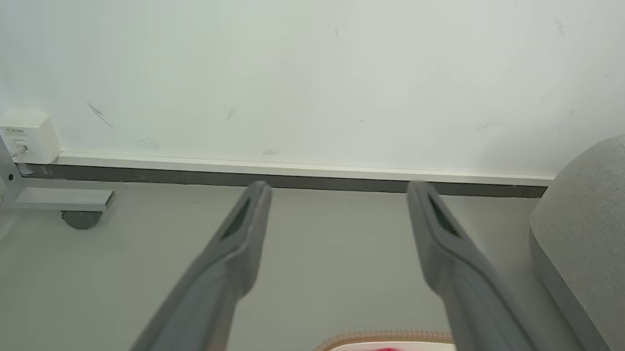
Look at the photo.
Find the depth of the spot at 556,303. Use inches.
Approximately 23.4 inches.
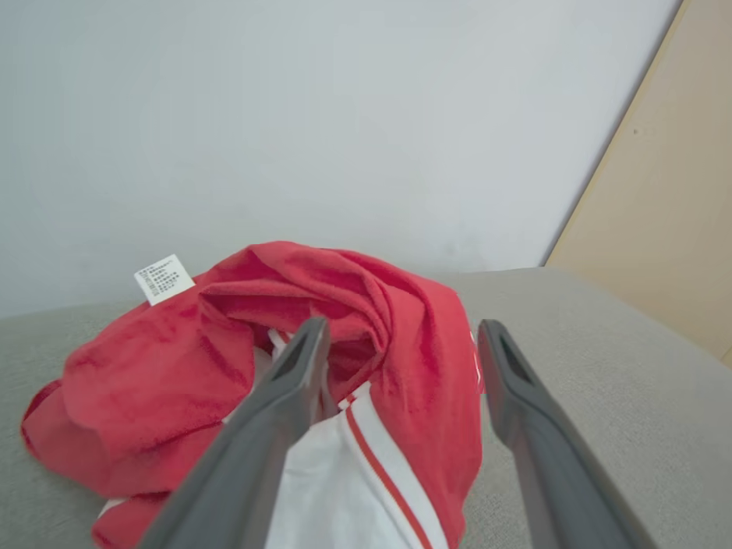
Find the depth of the spot at 542,313. Use inches.
Approximately 20.4 inches.
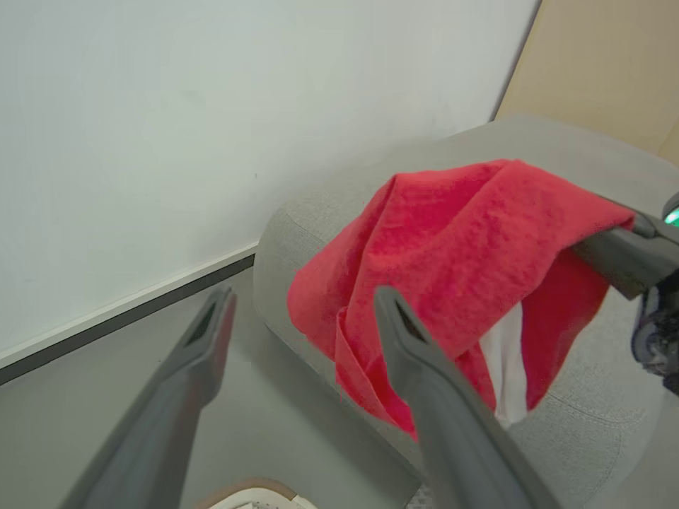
Find the depth of the spot at 200,146. Use inches.
Approximately 25.3 inches.
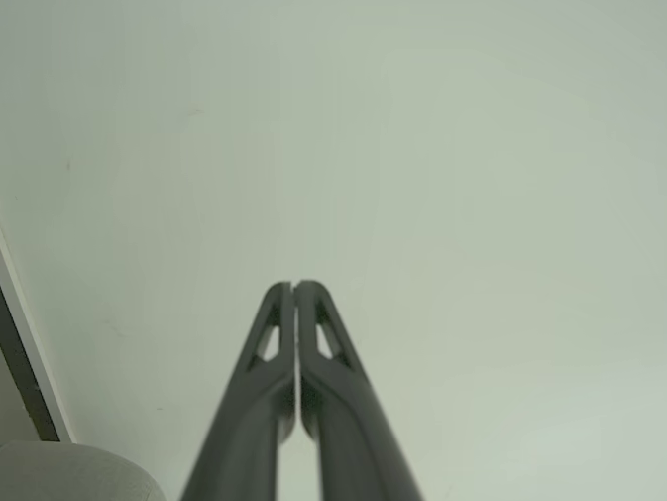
Find the depth of the spot at 127,498. Use inches.
Approximately 23.9 inches.
